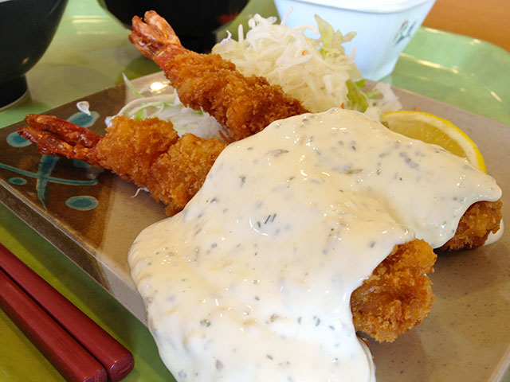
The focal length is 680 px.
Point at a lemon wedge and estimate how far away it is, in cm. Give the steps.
Pixel: (434, 133)
Opposite edges: (383, 114), (483, 157)
Size in pixels = √((483 - 383)² + (157 - 114)²) = 109 px
Actual size ≈ 4.4 cm
Distance from the camera = focal length · actual size / size in pixels = 680 · 4.4 / 109 = 27.4 cm
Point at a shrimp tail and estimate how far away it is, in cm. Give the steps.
Pixel: (60, 138)
Opposite edges: (21, 127), (94, 151)
Size in pixels = √((94 - 21)² + (151 - 127)²) = 77 px
Actual size ≈ 3.0 cm
Distance from the camera = focal length · actual size / size in pixels = 680 · 3.0 / 77 = 26.5 cm
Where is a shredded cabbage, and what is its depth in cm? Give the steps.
Pixel: (280, 68)
Opposite edges: (106, 118), (388, 85)
Size in pixels = √((388 - 106)² + (118 - 85)²) = 284 px
Actual size ≈ 12.7 cm
Distance from the camera = focal length · actual size / size in pixels = 680 · 12.7 / 284 = 30.4 cm
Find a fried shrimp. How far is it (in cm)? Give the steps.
Pixel: (185, 178)
Opposite edges: (32, 114), (427, 305)
Size in pixels = √((427 - 32)² + (305 - 114)²) = 439 px
Actual size ≈ 16.3 cm
Distance from the camera = focal length · actual size / size in pixels = 680 · 16.3 / 439 = 25.2 cm
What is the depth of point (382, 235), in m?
0.20
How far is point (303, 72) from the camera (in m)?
0.30
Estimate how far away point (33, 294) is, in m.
0.22
